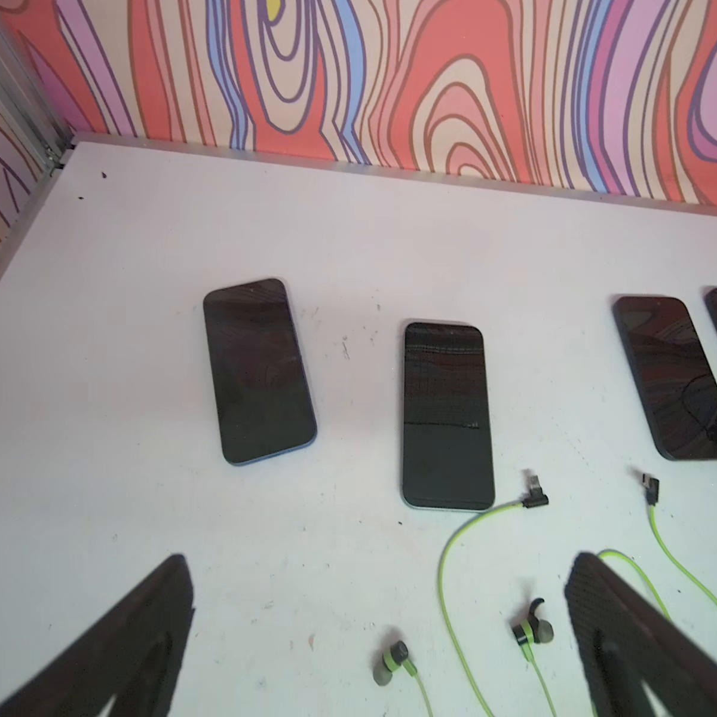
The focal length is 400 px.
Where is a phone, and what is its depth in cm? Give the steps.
Pixel: (687, 416)
Endpoints: (643, 296), (703, 458)
Span in pixels = sqrt((703 - 643)^2 + (458 - 296)^2) = 173 px
Actual span ≈ 14.6 cm
Distance from the camera = focal length * actual span / span in pixels = 400 * 14.6 / 173 = 33.8 cm
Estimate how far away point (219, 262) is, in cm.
38.0
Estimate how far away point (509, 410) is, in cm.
33.8
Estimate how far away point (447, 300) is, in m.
0.382
